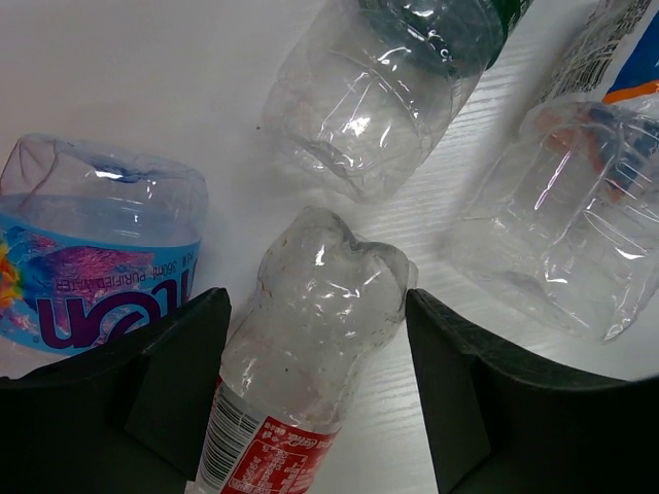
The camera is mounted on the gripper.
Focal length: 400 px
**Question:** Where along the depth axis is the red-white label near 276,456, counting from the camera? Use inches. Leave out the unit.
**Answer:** 5.2

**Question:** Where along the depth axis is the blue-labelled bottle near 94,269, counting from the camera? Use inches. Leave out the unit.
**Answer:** 4.6

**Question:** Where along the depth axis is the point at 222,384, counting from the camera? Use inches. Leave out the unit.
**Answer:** 5.1

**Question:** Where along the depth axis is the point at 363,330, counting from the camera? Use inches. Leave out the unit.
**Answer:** 5.6

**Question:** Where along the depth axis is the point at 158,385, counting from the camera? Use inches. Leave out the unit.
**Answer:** 3.5

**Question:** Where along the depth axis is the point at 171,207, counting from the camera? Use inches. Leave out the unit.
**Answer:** 5.3

